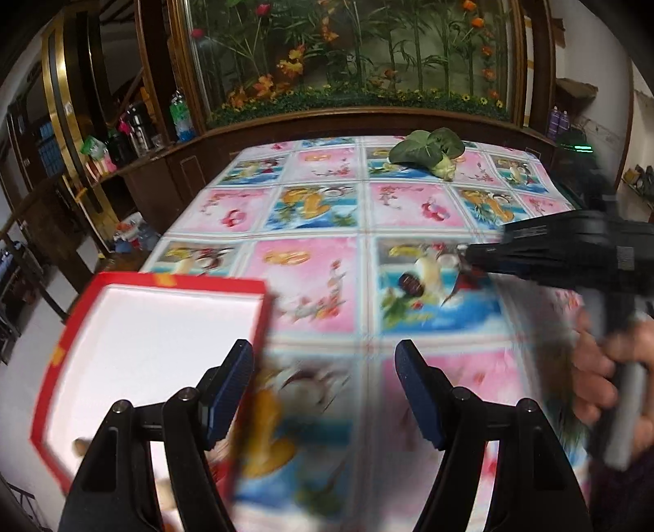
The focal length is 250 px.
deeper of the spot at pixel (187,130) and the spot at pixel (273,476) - the spot at pixel (187,130)
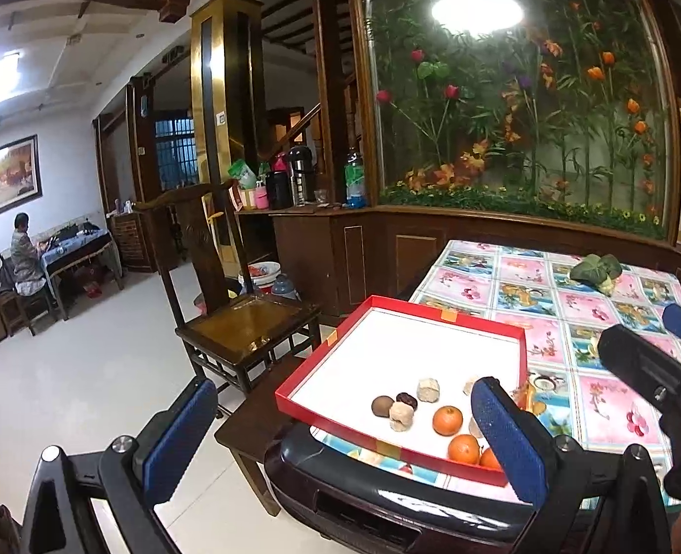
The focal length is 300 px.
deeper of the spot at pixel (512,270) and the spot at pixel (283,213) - the spot at pixel (283,213)
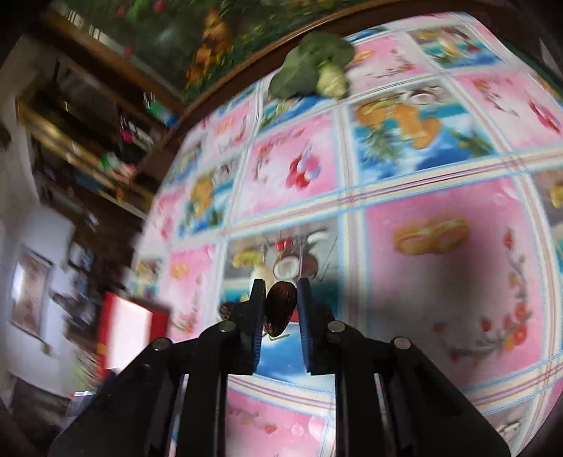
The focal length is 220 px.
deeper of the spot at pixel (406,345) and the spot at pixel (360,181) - the spot at pixel (360,181)
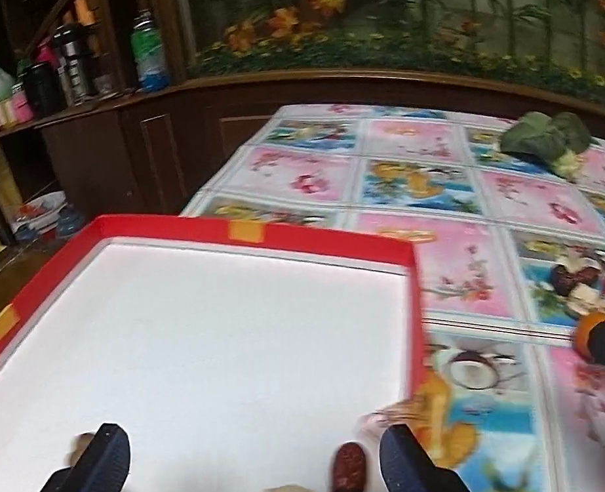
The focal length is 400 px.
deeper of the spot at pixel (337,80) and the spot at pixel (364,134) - the spot at pixel (337,80)
